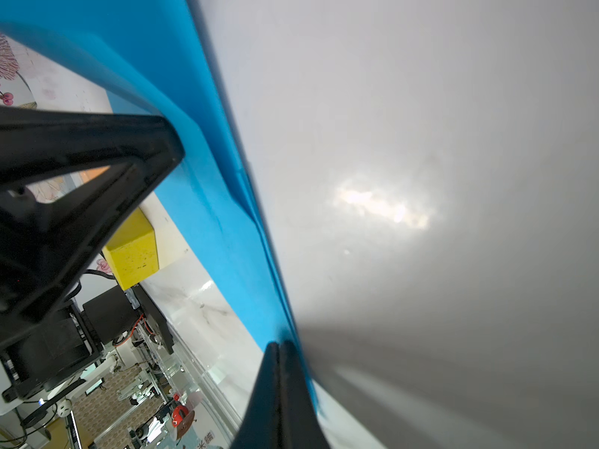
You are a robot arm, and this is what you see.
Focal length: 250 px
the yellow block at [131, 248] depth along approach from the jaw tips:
0.080 meters
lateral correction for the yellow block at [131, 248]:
Left
